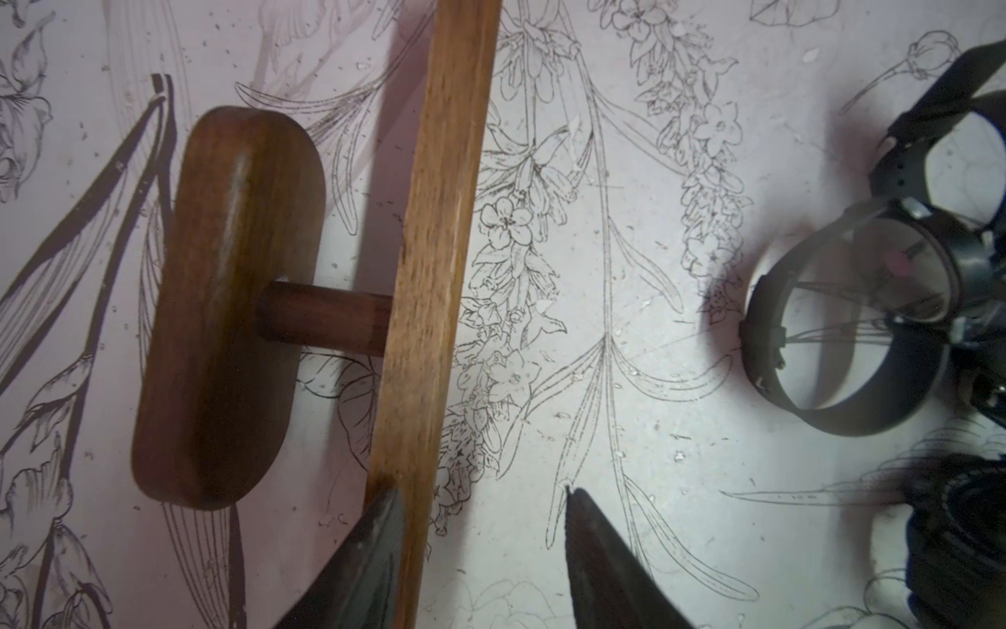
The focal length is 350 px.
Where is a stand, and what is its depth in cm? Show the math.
Location: (229, 304)
Edges: (163, 273), (457, 314)
Apparent size = √((457 - 163)² + (314 - 273)²) = 297 px
True size ≈ 8.7 cm
Depth = focal length × true size / apparent size = 350 × 8.7 / 297 = 10.3 cm
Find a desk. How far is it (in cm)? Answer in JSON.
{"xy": [653, 435], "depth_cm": 14.4}
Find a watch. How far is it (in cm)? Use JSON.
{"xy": [883, 267], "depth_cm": 13.0}
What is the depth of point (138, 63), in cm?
16.1
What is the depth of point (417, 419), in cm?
10.1
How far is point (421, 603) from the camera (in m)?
0.145
